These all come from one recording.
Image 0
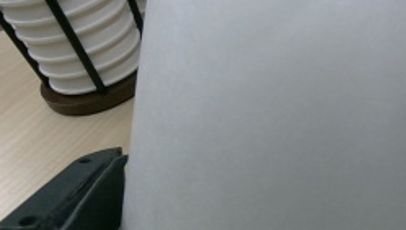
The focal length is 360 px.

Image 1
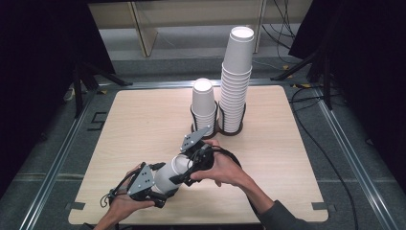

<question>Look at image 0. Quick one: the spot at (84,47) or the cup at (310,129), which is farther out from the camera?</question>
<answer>spot at (84,47)</answer>
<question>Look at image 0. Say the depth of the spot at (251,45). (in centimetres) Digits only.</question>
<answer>5.0</answer>
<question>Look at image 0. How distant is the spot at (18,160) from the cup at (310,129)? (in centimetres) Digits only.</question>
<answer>25.7</answer>
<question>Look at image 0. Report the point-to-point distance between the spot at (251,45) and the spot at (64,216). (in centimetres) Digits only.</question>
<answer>4.9</answer>
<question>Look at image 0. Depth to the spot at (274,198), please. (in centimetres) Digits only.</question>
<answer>5.1</answer>
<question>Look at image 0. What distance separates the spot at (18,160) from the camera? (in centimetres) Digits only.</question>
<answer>26.1</answer>
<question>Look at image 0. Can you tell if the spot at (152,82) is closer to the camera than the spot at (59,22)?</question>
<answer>yes</answer>
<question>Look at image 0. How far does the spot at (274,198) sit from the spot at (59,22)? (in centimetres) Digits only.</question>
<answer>21.8</answer>
